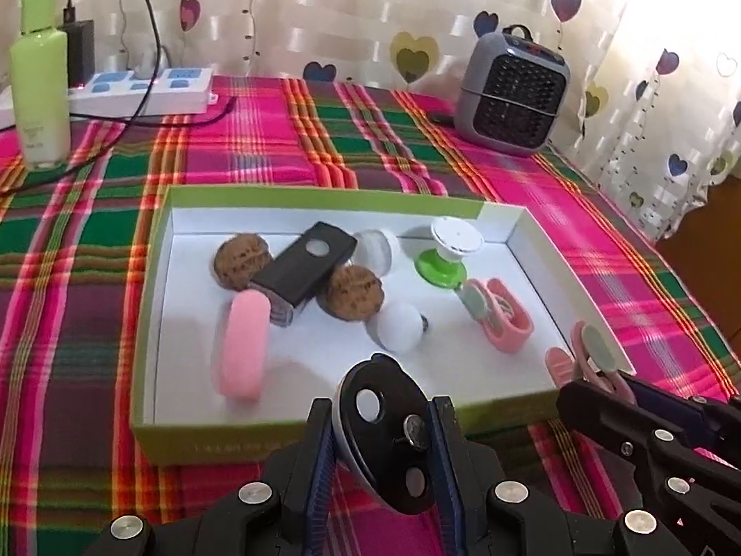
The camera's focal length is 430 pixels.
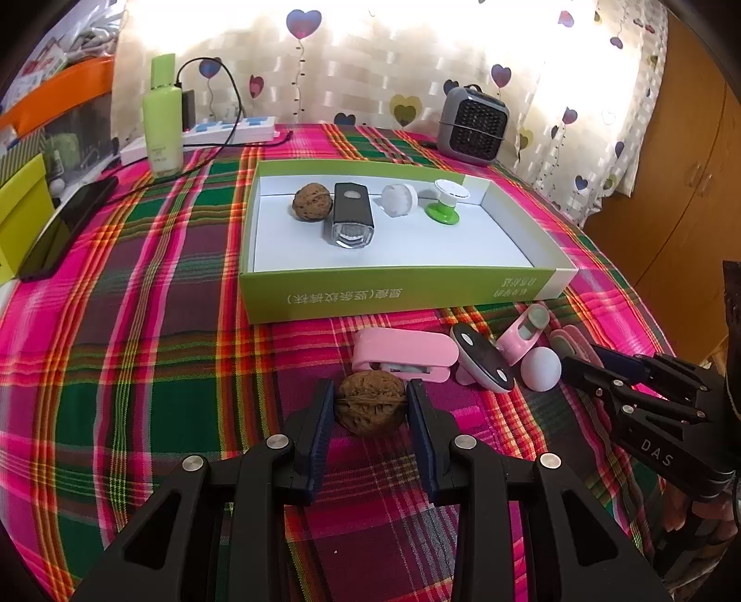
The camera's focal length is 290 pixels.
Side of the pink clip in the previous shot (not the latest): right.
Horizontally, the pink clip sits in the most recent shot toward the right.
